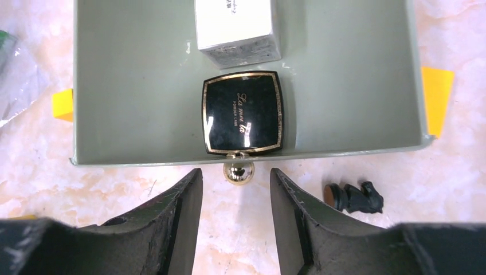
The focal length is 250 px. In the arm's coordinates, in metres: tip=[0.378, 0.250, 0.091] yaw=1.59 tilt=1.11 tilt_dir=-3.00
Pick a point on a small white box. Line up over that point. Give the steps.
Small white box: at (235, 22)
Where the gripper would land: (246, 176)
Error right in the image ≈ -0.002 m
Error up in the image ≈ 0.105 m
Image right, in the arm's axes = (cos(yaw), sin(yaw)) = (cos(1.59), sin(1.59)) = (-0.019, 1.000)
Image up, in the arm's axes = (-sin(yaw), cos(yaw)) = (-1.000, -0.019)
Move = error right × image right + error up × image up = -0.002 × (-0.019, 1.000) + 0.105 × (-1.000, -0.019) = (-0.105, -0.004) m
New position = tip + move = (0.378, 0.250) + (-0.105, -0.004) = (0.273, 0.246) m
Length of the move = √((-0.105)² + (-0.004)²) = 0.105 m
Lined up before the move (within 0.02 m)? 0.105 ≥ 0.02, so no
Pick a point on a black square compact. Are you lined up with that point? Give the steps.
Black square compact: at (242, 94)
Where the gripper would land: (246, 176)
Error right in the image ≈ -0.005 m
Error up in the image ≈ 0.064 m
Image right, in the arm's axes = (cos(yaw), sin(yaw)) = (cos(1.59), sin(1.59)) = (-0.019, 1.000)
Image up, in the arm's axes = (-sin(yaw), cos(yaw)) = (-1.000, -0.019)
Move = error right × image right + error up × image up = -0.005 × (-0.019, 1.000) + 0.064 × (-1.000, -0.019) = (-0.064, -0.006) m
New position = tip + move = (0.378, 0.250) + (-0.064, -0.006) = (0.314, 0.244) m
Length of the move = √((-0.064)² + (-0.006)²) = 0.064 m
Lined up (within 0.02 m)? 0.064 ≥ 0.02, so no
